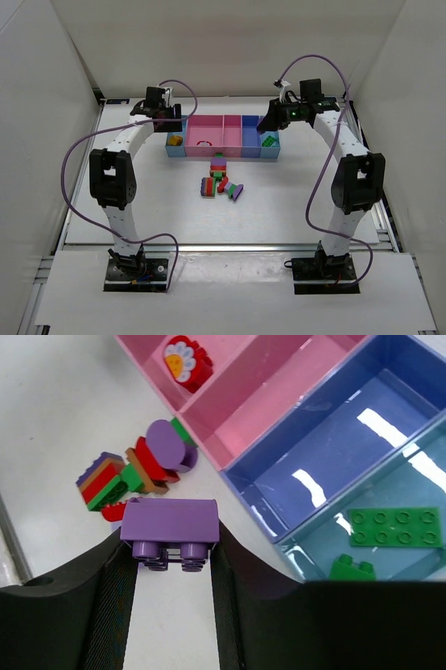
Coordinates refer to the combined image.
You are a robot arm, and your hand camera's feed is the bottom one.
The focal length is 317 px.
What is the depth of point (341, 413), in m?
0.294
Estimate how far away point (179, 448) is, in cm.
34.6
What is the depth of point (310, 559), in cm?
29.2
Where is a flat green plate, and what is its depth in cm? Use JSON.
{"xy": [394, 527], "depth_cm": 25.6}
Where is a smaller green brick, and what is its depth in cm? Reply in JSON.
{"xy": [351, 567], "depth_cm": 25.0}
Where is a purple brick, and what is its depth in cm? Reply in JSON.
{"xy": [170, 519], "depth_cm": 10.4}
